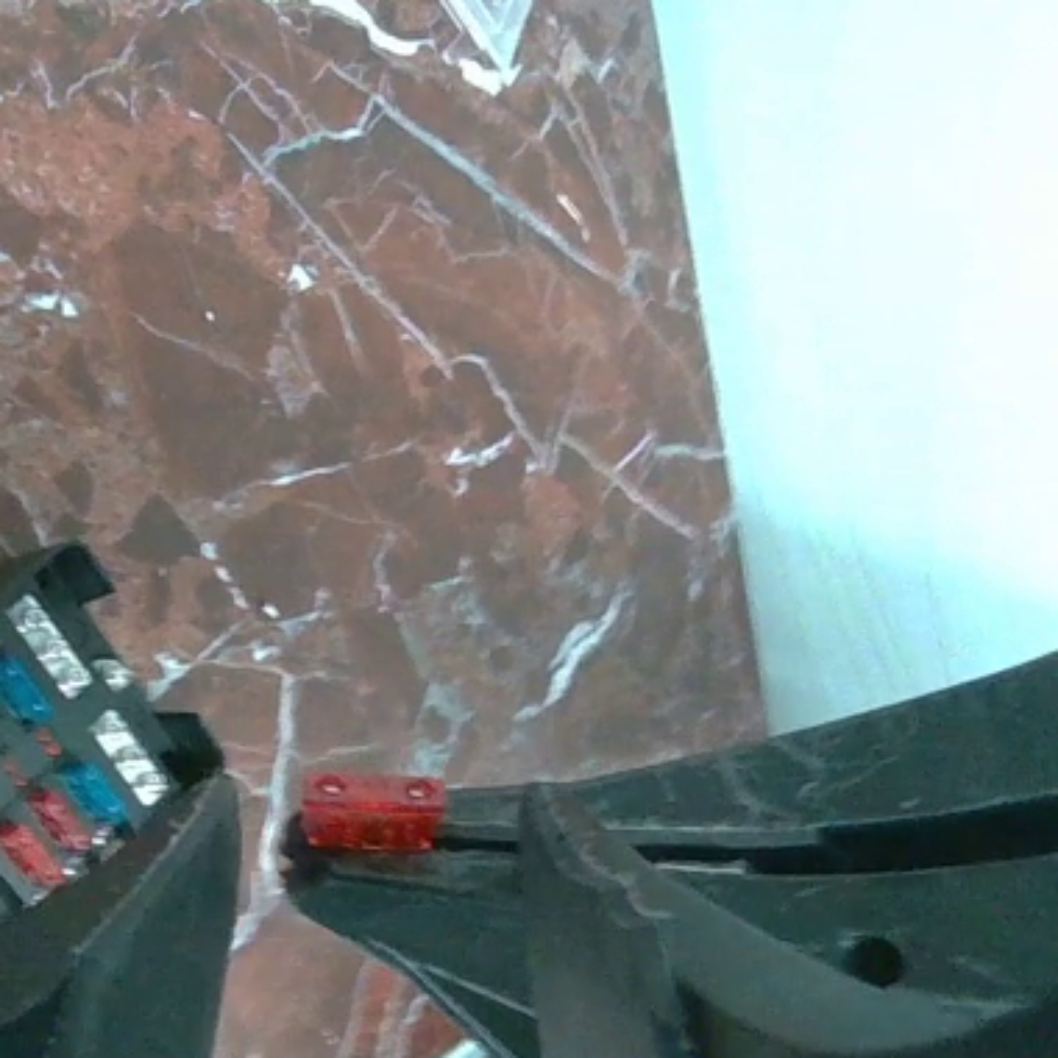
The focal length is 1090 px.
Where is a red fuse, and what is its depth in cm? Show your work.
Location: (388, 814)
Endpoints: (305, 809), (444, 818)
Size in pixels = √((444 − 305)² + (818 − 809)²) = 139 px
Actual size ≈ 1.9 cm
Depth = focal length × actual size ÷ size in pixels = 1090 × 1.9 ÷ 139 = 14.9 cm
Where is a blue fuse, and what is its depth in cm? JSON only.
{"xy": [18, 686], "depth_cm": 28.3}
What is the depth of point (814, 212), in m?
0.644
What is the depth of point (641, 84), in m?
0.634
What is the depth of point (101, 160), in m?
0.352
